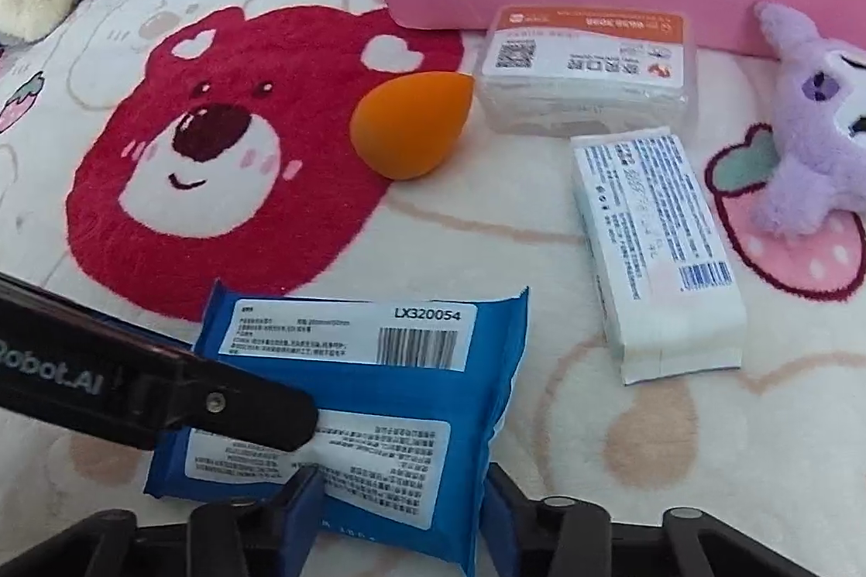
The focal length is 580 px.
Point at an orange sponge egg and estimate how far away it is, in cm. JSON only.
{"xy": [410, 121], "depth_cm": 20.7}
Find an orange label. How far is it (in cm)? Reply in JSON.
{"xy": [587, 67], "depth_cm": 19.1}
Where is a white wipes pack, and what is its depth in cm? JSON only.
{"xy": [658, 246], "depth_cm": 16.0}
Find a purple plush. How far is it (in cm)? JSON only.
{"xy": [860, 136], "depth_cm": 13.7}
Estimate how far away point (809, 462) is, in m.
0.133
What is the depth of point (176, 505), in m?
0.183
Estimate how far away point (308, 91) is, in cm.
26.9
